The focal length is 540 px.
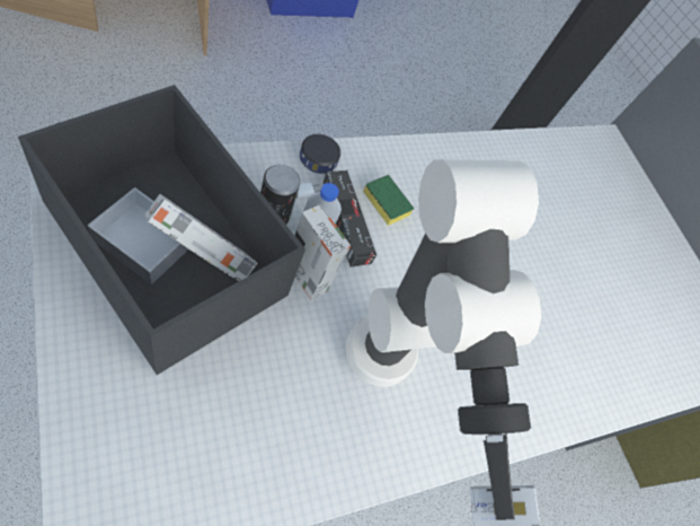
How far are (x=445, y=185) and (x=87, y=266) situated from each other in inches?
24.35

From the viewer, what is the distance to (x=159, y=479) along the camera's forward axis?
791 millimetres

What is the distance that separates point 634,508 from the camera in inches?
70.86

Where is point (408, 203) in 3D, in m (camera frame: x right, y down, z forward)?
(0.121, -0.123, 1.124)

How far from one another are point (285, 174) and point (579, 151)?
83.3 centimetres

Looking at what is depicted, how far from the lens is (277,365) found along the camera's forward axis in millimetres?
919

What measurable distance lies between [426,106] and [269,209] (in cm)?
179.7

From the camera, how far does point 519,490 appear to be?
1.999 feet

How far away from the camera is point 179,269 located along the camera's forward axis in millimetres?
952

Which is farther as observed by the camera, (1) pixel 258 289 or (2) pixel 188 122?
(2) pixel 188 122

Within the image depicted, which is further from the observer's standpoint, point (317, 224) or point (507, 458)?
point (317, 224)

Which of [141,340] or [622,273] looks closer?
[141,340]

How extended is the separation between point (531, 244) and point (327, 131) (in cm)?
126.3

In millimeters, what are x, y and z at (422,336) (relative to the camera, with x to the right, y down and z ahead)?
(107, 109, 803)

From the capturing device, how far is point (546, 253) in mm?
1195

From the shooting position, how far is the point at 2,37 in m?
2.047

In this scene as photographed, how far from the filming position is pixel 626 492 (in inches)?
71.64
